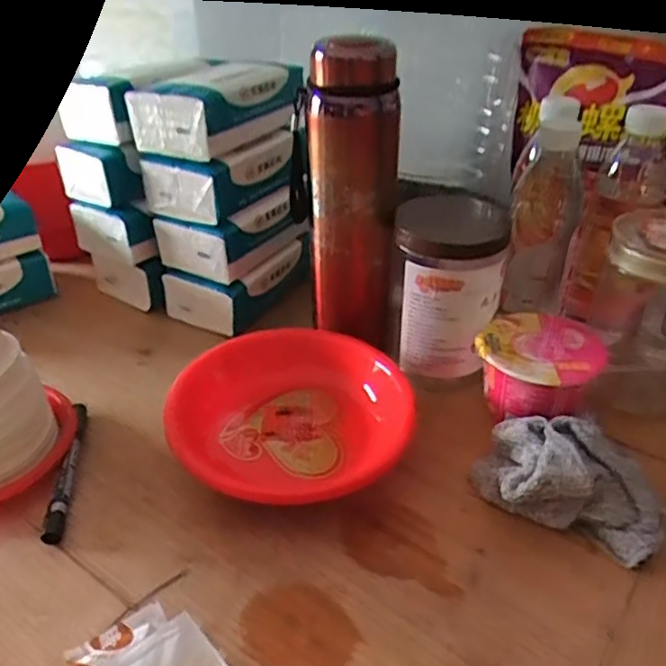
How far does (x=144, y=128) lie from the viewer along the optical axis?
0.592 metres

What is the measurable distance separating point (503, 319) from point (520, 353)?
1.78 inches

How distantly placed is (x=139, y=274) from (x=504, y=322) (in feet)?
1.209

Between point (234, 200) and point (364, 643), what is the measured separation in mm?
400

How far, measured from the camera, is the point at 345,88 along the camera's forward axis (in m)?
0.516

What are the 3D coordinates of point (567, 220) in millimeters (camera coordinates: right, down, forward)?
(211, -101, 585)

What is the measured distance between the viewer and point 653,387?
0.575 m

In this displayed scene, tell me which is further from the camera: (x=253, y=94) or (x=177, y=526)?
(x=253, y=94)

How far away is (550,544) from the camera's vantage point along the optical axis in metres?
0.460

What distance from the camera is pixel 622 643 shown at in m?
0.398

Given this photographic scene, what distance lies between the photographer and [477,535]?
0.462m

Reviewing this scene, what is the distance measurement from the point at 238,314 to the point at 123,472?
201 mm

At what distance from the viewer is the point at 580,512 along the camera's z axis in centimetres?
45.6

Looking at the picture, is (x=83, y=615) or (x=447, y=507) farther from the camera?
(x=447, y=507)

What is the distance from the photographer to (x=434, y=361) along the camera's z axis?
0.575 meters

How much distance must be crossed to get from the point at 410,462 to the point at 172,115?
14.21 inches

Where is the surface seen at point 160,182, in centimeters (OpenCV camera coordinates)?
(-16.1, -14.1, 60.9)

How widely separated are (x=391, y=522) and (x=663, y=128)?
0.428m

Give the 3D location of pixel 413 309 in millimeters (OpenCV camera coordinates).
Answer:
(68, -20, 549)

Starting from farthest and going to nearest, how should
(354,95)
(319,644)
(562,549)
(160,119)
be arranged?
1. (160,119)
2. (354,95)
3. (562,549)
4. (319,644)

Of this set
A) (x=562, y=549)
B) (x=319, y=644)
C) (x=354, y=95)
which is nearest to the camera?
(x=319, y=644)

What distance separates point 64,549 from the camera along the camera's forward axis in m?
0.456
